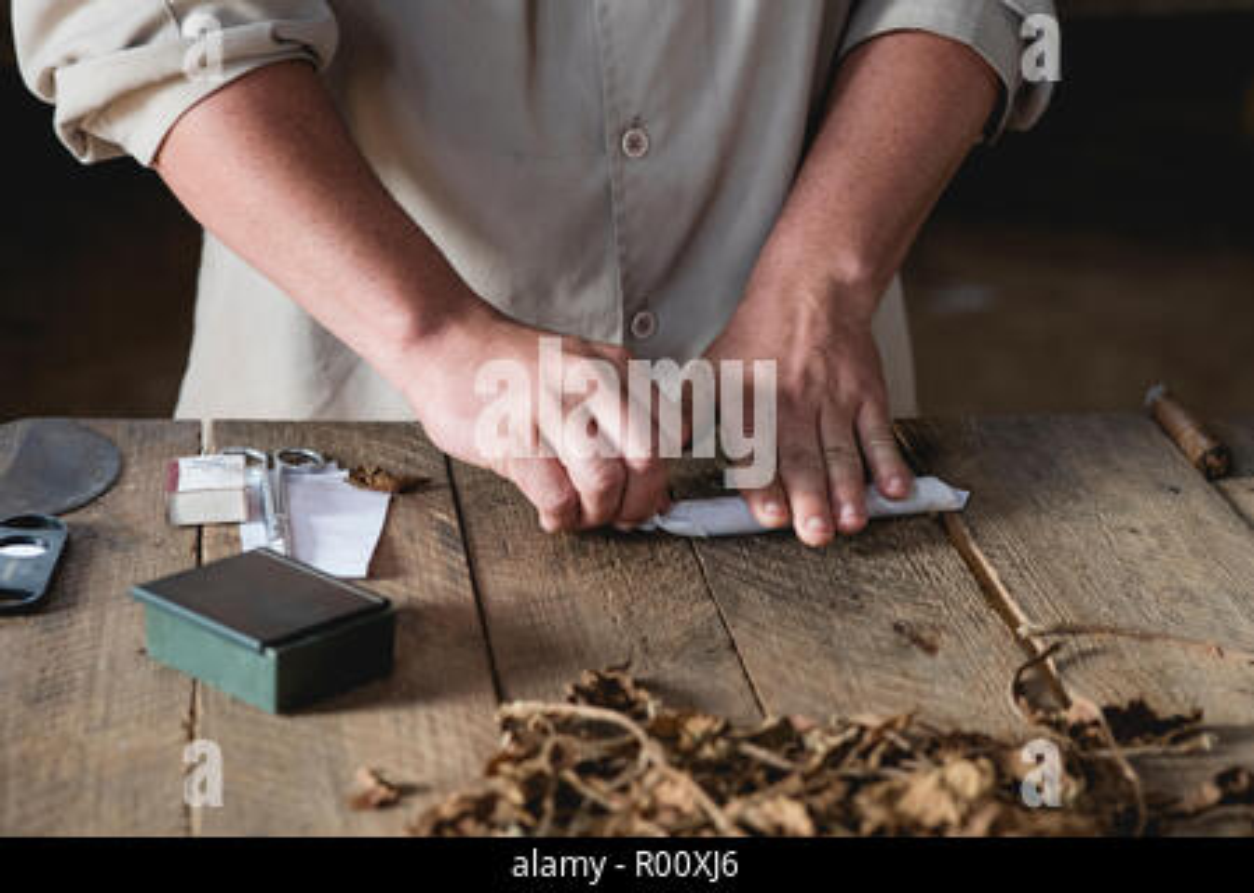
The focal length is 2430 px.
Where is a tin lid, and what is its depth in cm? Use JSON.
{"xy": [261, 598], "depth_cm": 114.1}
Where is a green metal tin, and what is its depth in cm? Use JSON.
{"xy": [269, 629], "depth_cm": 111.7}
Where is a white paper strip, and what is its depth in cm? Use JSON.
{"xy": [747, 523], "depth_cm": 131.6}
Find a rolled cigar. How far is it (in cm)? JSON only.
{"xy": [1188, 433], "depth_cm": 145.3}
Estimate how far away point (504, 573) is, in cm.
125.7
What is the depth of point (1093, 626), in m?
1.234
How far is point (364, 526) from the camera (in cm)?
129.1
